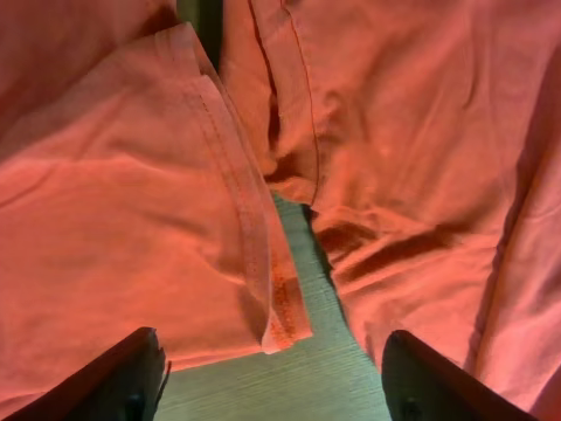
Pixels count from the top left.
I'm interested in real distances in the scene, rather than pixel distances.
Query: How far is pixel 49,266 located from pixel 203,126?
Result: 4.5 in
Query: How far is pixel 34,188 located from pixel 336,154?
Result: 6.0 in
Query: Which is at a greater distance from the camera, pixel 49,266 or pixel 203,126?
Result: Pixel 49,266
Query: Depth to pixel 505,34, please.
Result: 7.2 in
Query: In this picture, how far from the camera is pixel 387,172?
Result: 7.8 in
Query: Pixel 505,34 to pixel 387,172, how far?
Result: 3.3 in
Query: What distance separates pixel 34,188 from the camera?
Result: 7.3 in
